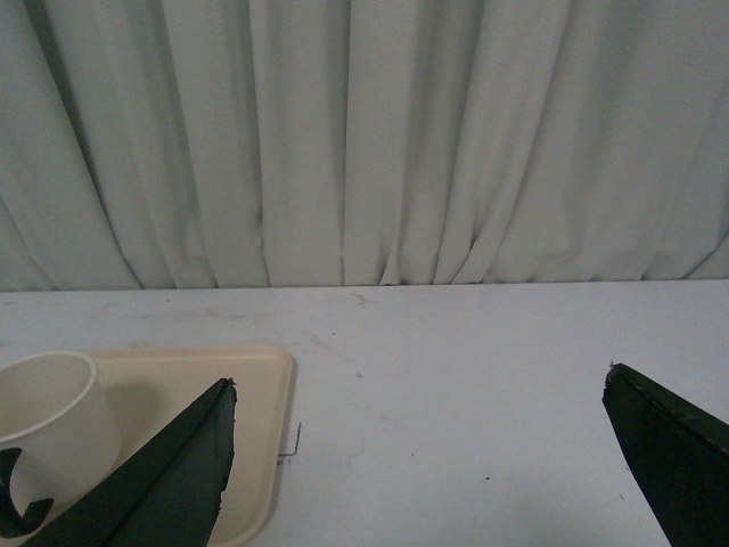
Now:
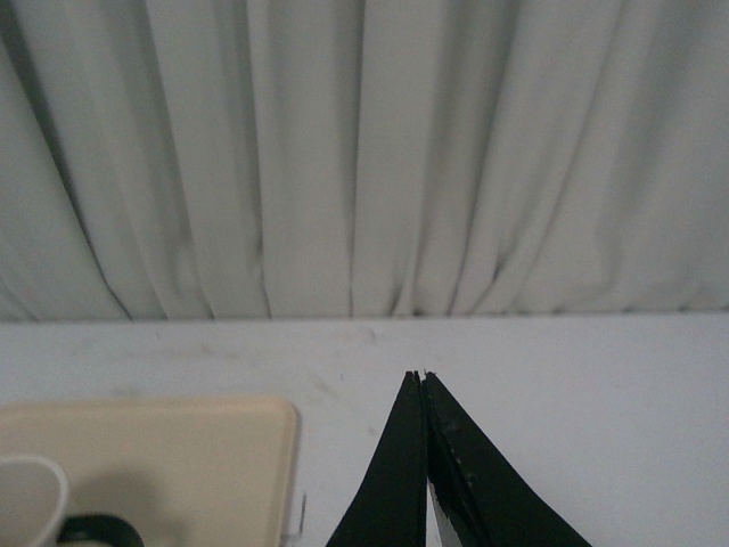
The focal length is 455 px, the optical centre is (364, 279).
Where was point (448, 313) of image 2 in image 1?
[430, 282]
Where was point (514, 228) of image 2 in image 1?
[486, 200]
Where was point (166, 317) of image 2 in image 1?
[175, 286]
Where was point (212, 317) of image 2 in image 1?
[216, 286]
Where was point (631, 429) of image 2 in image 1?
[587, 373]
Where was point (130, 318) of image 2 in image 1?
[142, 287]
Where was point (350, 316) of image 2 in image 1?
[341, 284]
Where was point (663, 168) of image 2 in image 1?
[617, 145]
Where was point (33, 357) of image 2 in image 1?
[57, 319]
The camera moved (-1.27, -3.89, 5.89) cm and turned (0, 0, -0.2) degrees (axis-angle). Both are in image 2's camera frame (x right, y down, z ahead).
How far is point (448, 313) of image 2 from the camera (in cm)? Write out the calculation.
Same point in image 1: (430, 282)
Lens distortion: small
With the camera's turn undone = (430, 282) rotated by (0, 0, 0.2) degrees = (430, 282)
Shift in y = 282 - 313 = -31 px
Pixels from centre = 282 - 279 = 3 px
Depth = (focal length * move down - pixels from centre * move ahead) / shift = (455 * (-3.89) - 3 * 5.89) / (-31) = (-1769.95 - 17.67) / (-31) = -1787.62 / (-31) = 57.7 cm
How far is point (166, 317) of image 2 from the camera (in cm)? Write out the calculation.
Same point in image 1: (175, 286)
Lens distortion: small
With the camera's turn undone = (175, 286) rotated by (0, 0, 0.2) degrees = (175, 285)
Shift in y = 285 - 317 = -32 px
Pixels from centre = 285 - 279 = 6 px
Depth = (focal length * move down - pixels from centre * move ahead) / shift = (455 * (-3.89) - 6 * 5.89) / (-32) = (-1769.95 - 35.34) / (-32) = -1805.29 / (-32) = 56.4 cm
